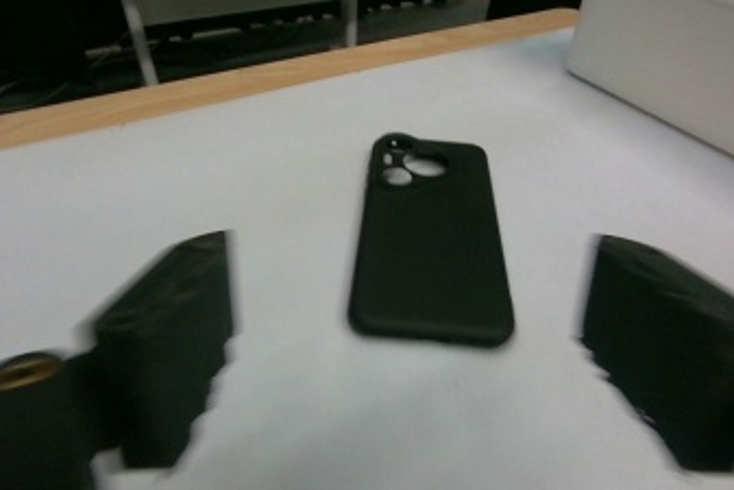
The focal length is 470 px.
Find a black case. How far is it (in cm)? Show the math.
Position in the image: (432, 240)
Edges: (360, 232), (501, 246)
Span in the image = √((501 − 360)² + (246 − 232)²) = 142 px
Actual span ≈ 7.5 cm
Distance = focal length × actual span / span in the image = 470 × 7.5 / 142 = 24.8 cm
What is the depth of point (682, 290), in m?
0.074
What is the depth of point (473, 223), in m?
0.265
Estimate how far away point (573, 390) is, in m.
0.202
